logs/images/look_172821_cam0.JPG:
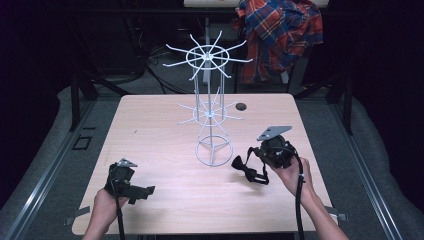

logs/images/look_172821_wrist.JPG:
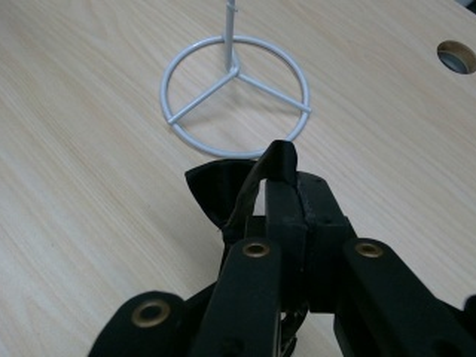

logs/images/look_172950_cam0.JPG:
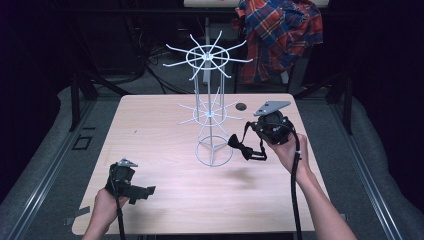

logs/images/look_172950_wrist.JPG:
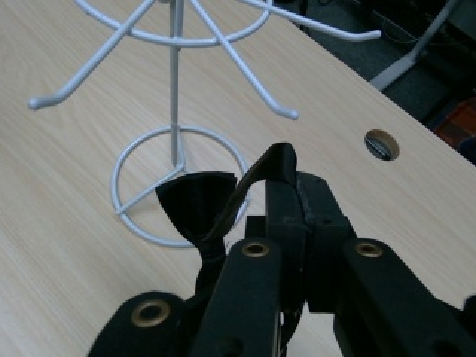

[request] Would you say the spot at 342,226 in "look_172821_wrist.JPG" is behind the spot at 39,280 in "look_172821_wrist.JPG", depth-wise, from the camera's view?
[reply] nope
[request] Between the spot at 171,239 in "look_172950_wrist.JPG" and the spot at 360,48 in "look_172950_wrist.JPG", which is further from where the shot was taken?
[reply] spot at 360,48 in "look_172950_wrist.JPG"
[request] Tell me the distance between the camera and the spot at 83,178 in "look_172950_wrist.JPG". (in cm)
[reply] 32.5
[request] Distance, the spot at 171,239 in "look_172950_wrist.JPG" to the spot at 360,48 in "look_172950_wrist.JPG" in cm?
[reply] 148.8
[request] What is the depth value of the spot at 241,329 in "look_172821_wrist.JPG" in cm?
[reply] 5.1
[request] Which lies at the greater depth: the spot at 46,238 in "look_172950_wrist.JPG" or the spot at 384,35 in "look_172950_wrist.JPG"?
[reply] spot at 384,35 in "look_172950_wrist.JPG"
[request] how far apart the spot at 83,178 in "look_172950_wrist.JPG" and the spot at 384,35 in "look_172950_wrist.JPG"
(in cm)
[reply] 166.9
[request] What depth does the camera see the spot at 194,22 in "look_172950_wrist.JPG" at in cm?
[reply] 46.1
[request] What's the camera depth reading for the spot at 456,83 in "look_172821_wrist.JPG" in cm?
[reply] 32.6
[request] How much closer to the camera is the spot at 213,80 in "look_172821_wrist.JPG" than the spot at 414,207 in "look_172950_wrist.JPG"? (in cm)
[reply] 5.7
